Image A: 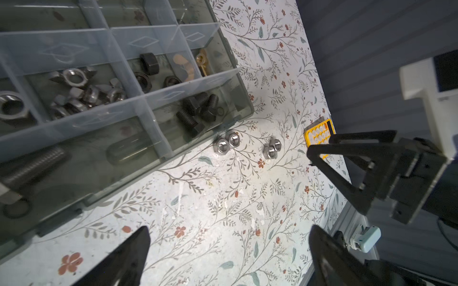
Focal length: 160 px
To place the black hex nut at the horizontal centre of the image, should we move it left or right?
Right.

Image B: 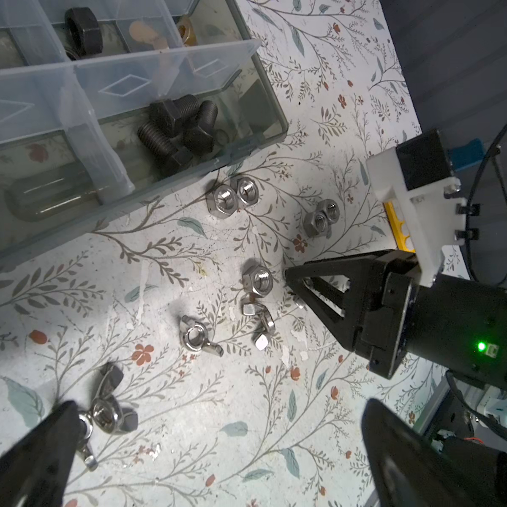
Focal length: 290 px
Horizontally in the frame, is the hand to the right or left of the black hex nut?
Right.

